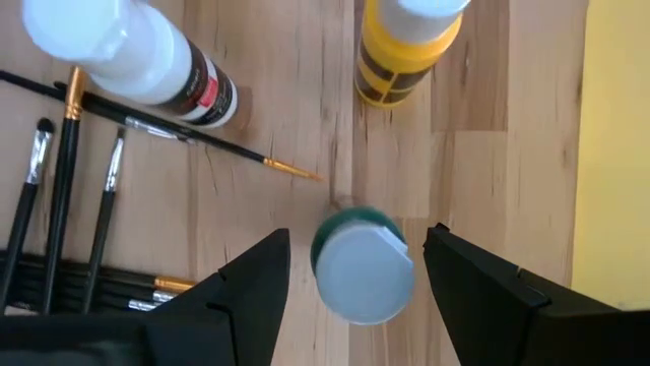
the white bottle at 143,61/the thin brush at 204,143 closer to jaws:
the white bottle
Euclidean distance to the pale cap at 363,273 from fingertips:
1.2 cm
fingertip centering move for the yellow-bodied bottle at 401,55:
right: 1.4 cm; up: 5.7 cm
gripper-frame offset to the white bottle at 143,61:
left: 7.2 cm; up: 5.6 cm; forward: 1.7 cm
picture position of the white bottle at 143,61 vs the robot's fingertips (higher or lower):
higher
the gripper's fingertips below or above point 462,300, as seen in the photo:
above
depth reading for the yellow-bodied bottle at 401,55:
11.4 cm
